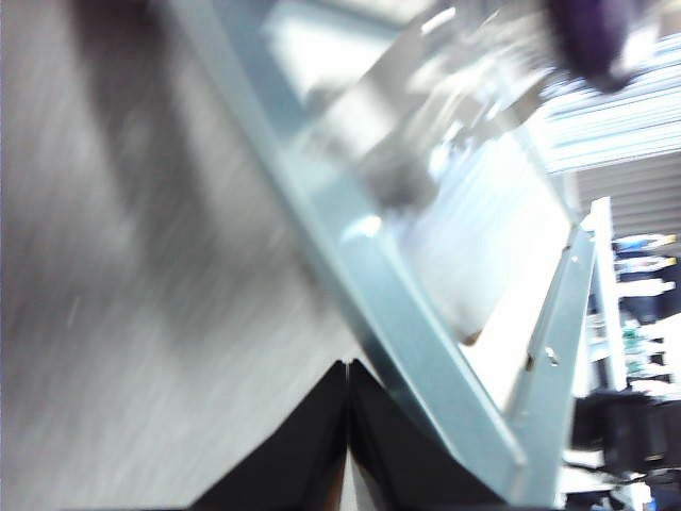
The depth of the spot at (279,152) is 14 centimeters.
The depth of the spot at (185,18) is 14 centimeters.
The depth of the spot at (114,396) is 14 centimeters.
